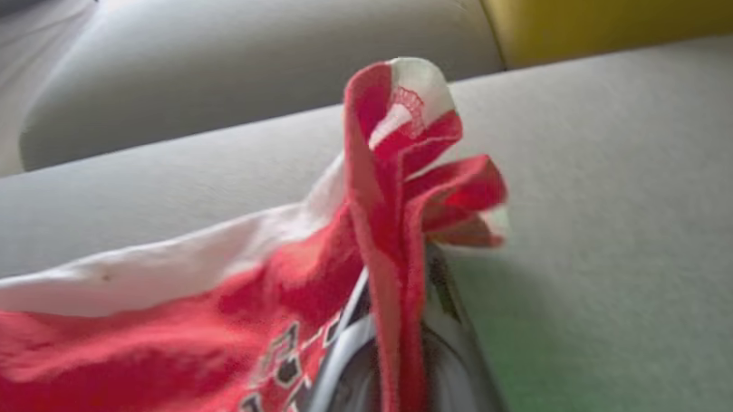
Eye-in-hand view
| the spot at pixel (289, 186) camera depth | 0.248 meters |
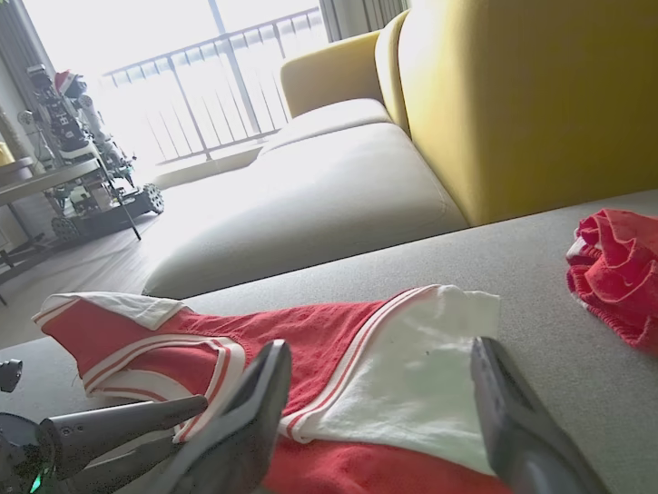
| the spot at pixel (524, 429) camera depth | 0.073 meters |
